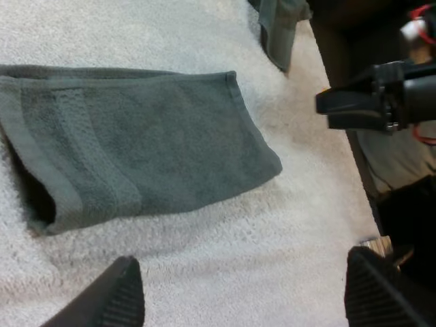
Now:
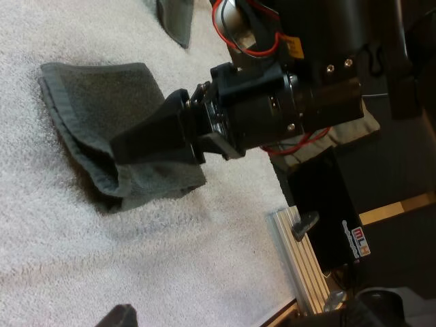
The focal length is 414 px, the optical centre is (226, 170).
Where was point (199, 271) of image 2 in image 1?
out of view
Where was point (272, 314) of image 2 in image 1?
out of view
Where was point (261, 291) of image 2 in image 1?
out of view
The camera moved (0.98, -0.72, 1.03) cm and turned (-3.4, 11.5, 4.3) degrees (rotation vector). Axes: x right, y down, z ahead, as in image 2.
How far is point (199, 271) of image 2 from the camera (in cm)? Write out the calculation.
In image 1: out of view, so can't triangulate
Depth by eye ≈ 45.0 cm
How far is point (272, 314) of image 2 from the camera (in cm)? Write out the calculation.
In image 1: out of view, so can't triangulate
Depth by eye ≈ 53.3 cm
